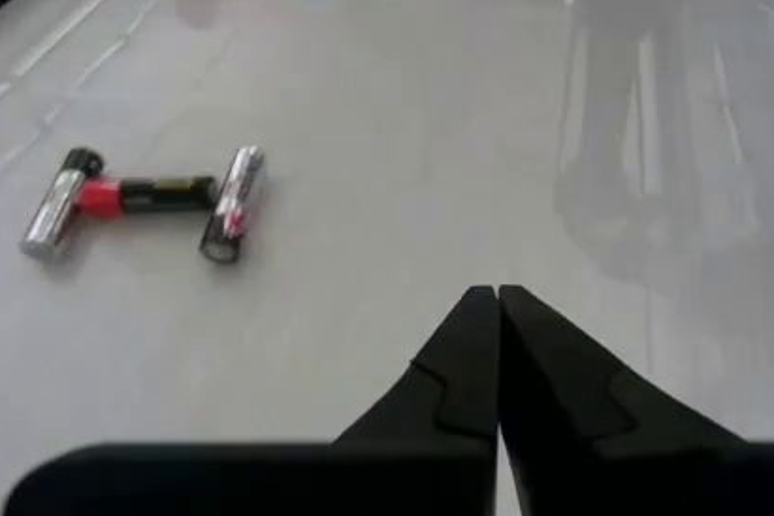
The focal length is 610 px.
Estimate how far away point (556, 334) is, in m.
0.083
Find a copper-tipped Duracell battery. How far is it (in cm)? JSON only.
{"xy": [225, 236], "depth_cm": 21.6}
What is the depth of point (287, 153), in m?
0.262
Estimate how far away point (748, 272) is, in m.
0.220
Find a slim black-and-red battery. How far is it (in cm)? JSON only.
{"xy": [115, 198], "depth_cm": 23.0}
